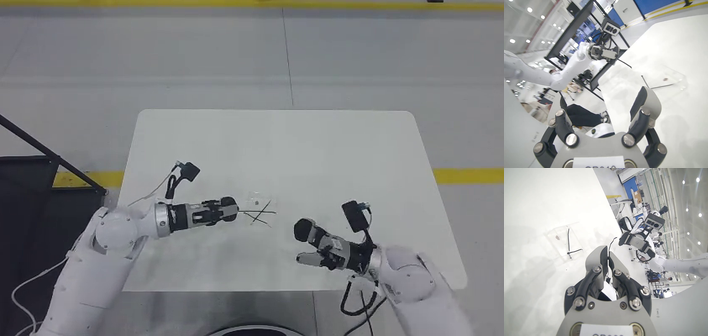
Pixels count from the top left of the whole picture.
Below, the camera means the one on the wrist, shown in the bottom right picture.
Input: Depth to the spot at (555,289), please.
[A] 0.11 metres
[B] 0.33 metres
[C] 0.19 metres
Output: C
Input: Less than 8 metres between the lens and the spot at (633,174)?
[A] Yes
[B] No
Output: A
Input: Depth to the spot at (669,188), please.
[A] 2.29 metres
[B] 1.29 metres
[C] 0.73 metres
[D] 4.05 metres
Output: D
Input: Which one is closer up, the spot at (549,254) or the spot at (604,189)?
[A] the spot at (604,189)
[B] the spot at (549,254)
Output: B
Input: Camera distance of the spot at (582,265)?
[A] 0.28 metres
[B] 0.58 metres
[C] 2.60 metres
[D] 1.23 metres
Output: A
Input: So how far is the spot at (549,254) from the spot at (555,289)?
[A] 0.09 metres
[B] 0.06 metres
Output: A
